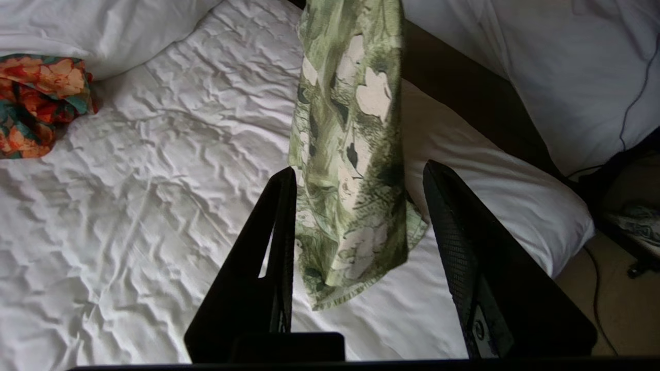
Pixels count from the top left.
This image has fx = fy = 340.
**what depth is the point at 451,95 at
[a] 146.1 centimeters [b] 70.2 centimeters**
a

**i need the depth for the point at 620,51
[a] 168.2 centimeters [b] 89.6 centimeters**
b

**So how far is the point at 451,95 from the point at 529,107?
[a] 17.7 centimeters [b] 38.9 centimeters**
b

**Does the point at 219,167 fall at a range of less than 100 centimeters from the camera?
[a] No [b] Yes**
b

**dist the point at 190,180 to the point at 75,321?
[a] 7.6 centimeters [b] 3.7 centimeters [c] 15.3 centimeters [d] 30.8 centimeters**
d

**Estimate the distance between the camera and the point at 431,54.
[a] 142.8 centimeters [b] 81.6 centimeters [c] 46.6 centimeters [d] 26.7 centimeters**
a

